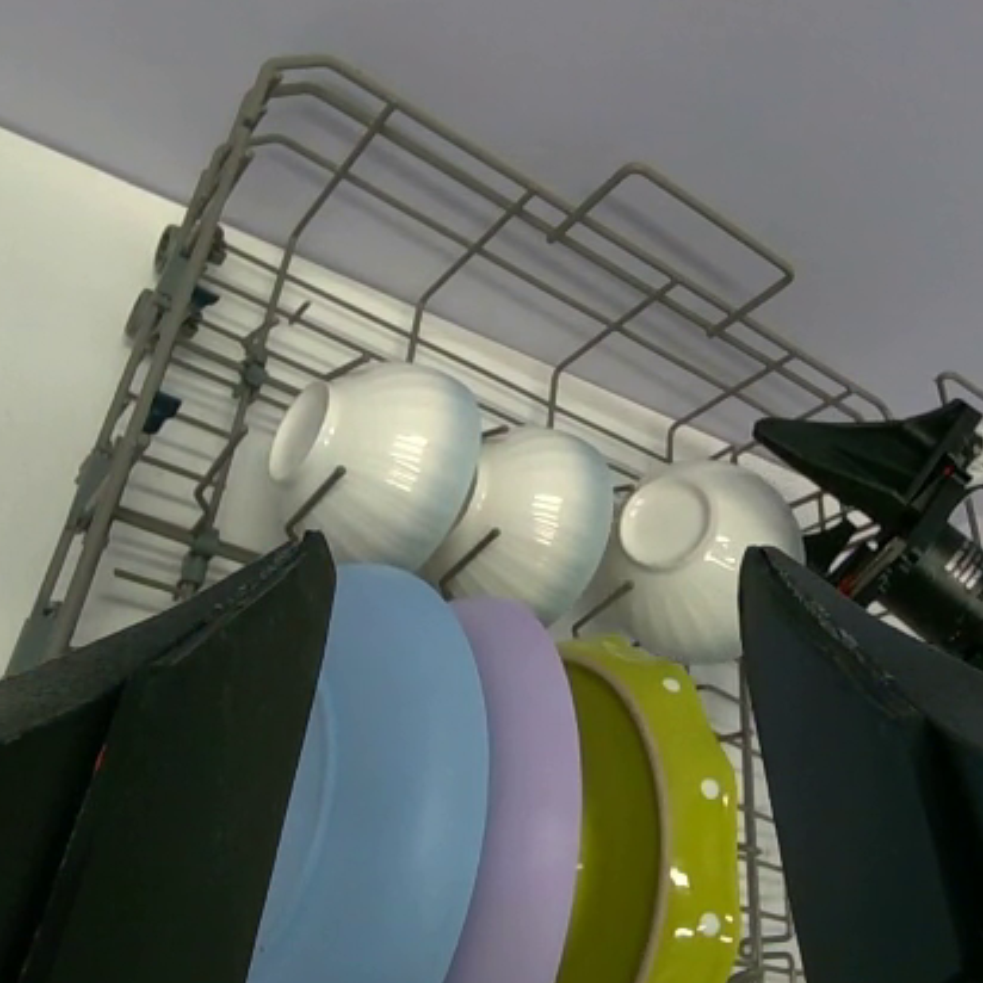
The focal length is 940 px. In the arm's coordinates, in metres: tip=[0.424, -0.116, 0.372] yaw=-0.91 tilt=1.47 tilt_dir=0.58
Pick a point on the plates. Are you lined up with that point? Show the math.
Plates: pixel (521, 709)
Spot straight below the gripper: (25, 836)
Gap right in the image: about 0.088 m
Gap up in the image: about 0.020 m
Image right, in the arm's axes = (cos(yaw), sin(yaw)) = (cos(-0.91), sin(-0.91)) = (0.614, -0.790)
Image up, in the arm's axes = (-sin(yaw), cos(yaw)) = (0.790, 0.614)
Move = gap right * image right + gap up * image up = 0.088 * (0.614, -0.790) + 0.020 * (0.790, 0.614) = (0.070, -0.057) m
Goal = tip + move = (0.424, -0.116) + (0.070, -0.057) = (0.494, -0.173) m
Distance to move = sqrt(0.070^2 + (-0.057)^2) = 0.090 m
Lined up (within 0.02 m)? 0.090 >= 0.02, so no
